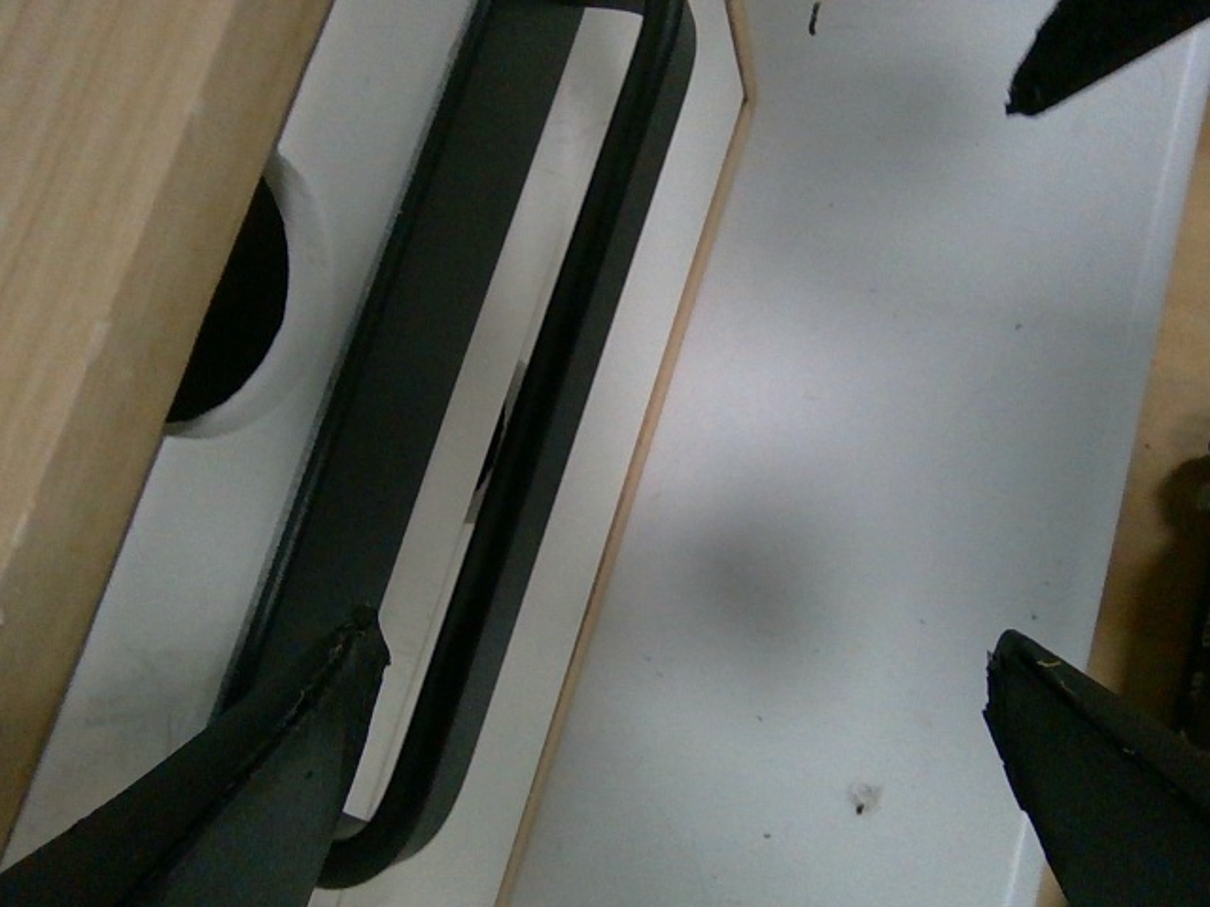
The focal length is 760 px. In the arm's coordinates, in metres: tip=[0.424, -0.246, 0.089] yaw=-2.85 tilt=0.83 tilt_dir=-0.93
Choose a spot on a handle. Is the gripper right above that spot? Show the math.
Handle: at (547, 376)
Where the gripper would land: (797, 642)
Offset right in the image ≈ -0.023 m
Offset up in the image ≈ 0.039 m
Image right, in the arm's axes = (cos(yaw), sin(yaw)) = (cos(-2.85), sin(-2.85)) = (-0.958, -0.287)
Image up, in the arm's axes = (-sin(yaw), cos(yaw)) = (0.287, -0.958)
Move = offset right × image right + offset up × image up = -0.023 × (-0.958, -0.287) + 0.039 × (0.287, -0.958) = (0.033, -0.031) m
Target = tip + move = (0.424, -0.246) + (0.033, -0.031) = (0.457, -0.277) m
Distance to move = √(0.033² + (-0.031)²) = 0.045 m
Lined up (within 0.02 m)? 0.045 ≥ 0.02, so no
